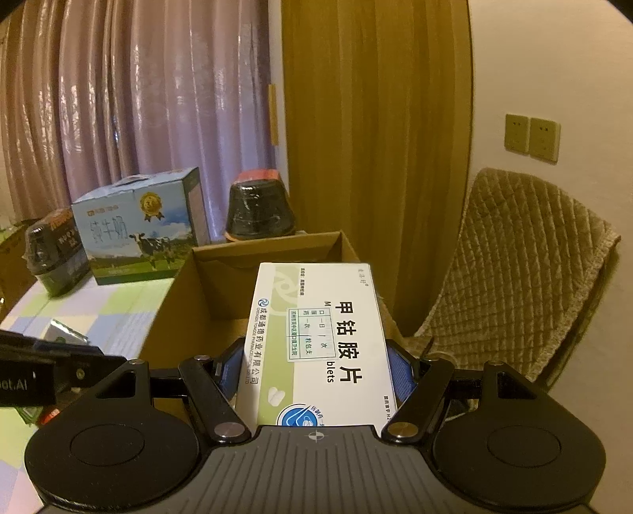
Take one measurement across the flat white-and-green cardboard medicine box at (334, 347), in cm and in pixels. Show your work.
Real span: about 5.9 cm
Endpoints: (245, 345), (386, 349)
Apparent span = sqrt((386 - 245)^2 + (349 - 345)^2) = 141 px
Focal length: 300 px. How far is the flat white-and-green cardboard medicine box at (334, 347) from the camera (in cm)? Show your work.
Depth = focal length * real span / apparent span = 300 * 5.9 / 141 = 12.6 cm
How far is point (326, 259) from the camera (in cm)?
40.4
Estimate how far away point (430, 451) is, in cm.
5.0
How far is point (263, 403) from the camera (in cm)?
10.2
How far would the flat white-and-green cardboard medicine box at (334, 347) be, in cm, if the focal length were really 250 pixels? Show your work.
Depth = focal length * real span / apparent span = 250 * 5.9 / 141 = 10.5 cm
